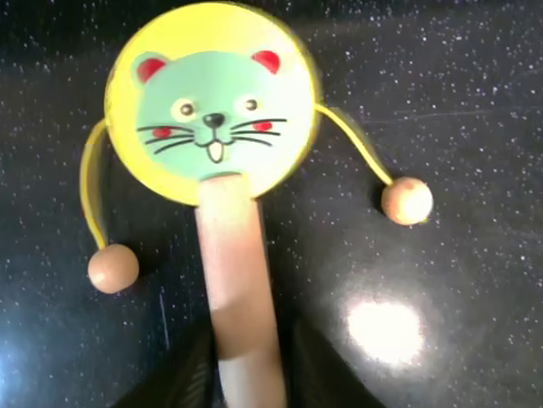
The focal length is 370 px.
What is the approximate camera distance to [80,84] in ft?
0.321

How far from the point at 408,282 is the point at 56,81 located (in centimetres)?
11.0

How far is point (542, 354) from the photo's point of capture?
10.6cm

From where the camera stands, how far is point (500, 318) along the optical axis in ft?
0.349

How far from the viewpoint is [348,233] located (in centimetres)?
10.2

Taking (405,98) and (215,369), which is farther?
(405,98)

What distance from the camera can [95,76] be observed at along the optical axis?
0.321 feet

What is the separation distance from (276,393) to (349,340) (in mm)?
28

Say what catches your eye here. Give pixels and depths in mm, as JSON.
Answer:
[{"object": "rattle drum", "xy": [213, 106], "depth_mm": 83}, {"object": "black table", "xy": [505, 135], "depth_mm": 107}]

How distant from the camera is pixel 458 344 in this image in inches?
4.17

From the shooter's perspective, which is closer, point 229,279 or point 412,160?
point 229,279

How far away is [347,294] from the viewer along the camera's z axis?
0.334 feet

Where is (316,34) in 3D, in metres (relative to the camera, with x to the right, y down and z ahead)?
(0.012, -0.046, 0.102)

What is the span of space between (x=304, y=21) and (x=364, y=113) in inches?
1.18

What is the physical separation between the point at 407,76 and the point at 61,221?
10.3cm

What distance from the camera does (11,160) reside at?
0.098 metres

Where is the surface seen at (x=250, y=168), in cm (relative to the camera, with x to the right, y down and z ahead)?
(-0.5, -0.8, 8.5)

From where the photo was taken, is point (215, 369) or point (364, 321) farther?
point (364, 321)
